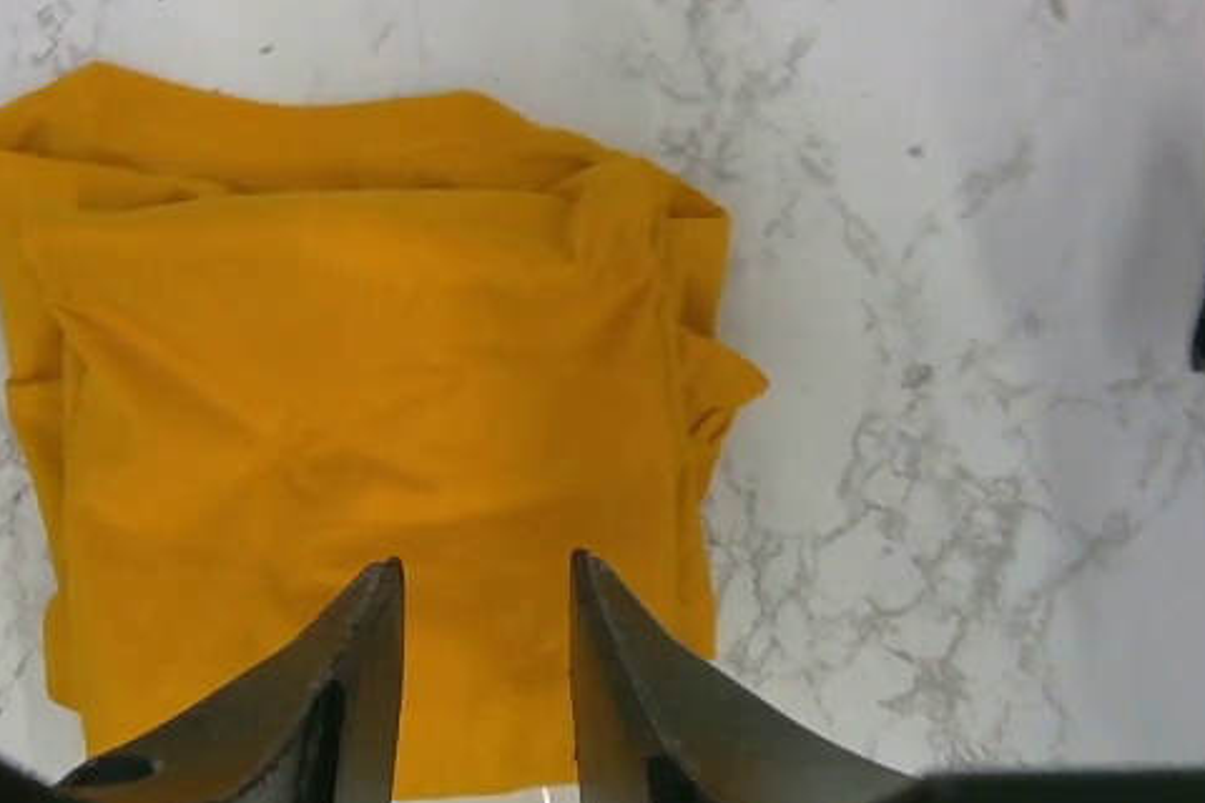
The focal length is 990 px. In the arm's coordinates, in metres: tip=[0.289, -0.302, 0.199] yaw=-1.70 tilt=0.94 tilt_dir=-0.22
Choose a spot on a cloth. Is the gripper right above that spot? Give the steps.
Cloth: at (320, 340)
Going straight down, the gripper lands at: (425, 551)
Error right in the picture ≈ -0.032 m
Error up in the picture ≈ 0.062 m
Picture right, in the arm's axes = (cos(yaw), sin(yaw)) = (cos(-1.70), sin(-1.70)) = (-0.129, -0.992)
Picture up, in the arm's axes = (-sin(yaw), cos(yaw)) = (0.992, -0.129)
Move = error right · picture right + error up · picture up = -0.032 · (-0.129, -0.992) + 0.062 · (0.992, -0.129) = (0.066, 0.024) m
Goal = tip + move = (0.289, -0.302) + (0.066, 0.024) = (0.355, -0.278) m
Length of the move = √(0.066² + 0.024²) = 0.070 m
Lined up (within 0.02 m)? 0.070 ≥ 0.02, so no
